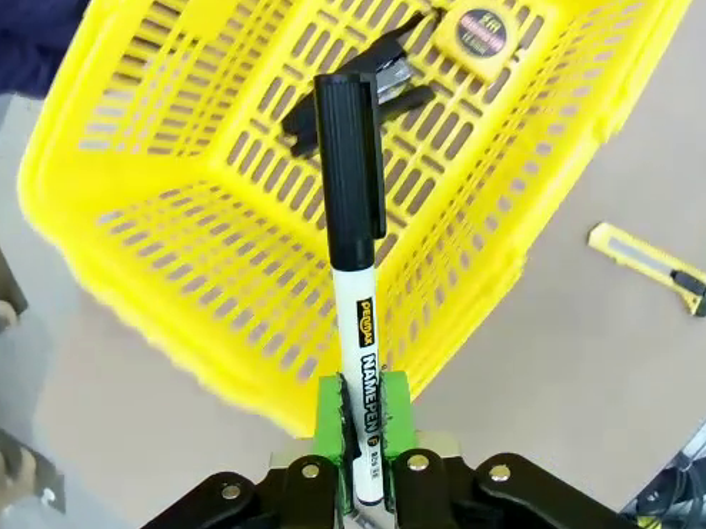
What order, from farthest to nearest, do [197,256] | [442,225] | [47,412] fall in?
[47,412], [442,225], [197,256]

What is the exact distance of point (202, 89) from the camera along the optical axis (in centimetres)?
36.9

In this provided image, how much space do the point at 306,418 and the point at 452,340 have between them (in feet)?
0.296

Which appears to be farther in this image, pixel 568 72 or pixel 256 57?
pixel 256 57

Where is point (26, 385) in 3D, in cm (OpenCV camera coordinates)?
(-129.4, 47.7, 172.8)

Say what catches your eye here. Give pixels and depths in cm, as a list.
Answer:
- black stapler [376,56]: 37.5 cm

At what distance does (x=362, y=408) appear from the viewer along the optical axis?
0.141 metres

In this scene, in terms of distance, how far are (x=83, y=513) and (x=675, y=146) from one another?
91.27 inches

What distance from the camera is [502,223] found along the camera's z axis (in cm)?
24.7

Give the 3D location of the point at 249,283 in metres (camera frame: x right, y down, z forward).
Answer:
(-0.069, 0.013, 0.339)

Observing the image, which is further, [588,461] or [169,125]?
[588,461]

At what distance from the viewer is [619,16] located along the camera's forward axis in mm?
245

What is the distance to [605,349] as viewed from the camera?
0.422 metres

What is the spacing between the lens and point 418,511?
0.092m

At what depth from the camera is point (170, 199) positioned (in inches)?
14.77

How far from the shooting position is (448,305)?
0.829 ft

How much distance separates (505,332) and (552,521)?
362 millimetres

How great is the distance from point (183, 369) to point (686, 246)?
494 mm
